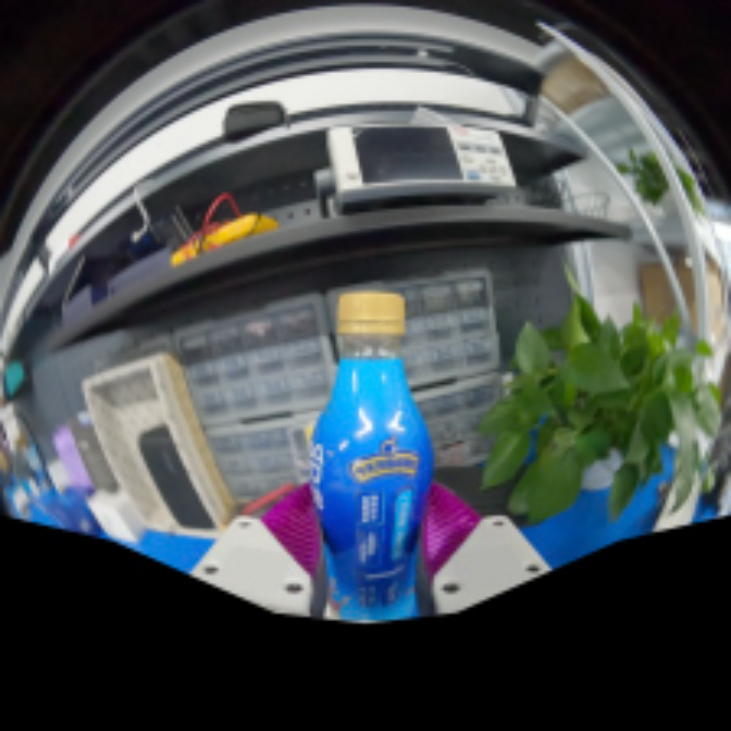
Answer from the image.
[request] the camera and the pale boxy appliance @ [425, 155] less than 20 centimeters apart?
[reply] no
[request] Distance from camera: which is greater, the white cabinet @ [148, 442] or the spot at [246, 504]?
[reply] the spot at [246, 504]
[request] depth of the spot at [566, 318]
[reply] 32.7 centimeters
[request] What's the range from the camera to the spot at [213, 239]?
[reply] 32.1 centimeters
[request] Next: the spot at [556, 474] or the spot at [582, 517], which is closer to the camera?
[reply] the spot at [556, 474]
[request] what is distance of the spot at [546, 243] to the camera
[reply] 58.4 centimeters
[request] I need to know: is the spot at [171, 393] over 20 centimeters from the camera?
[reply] yes
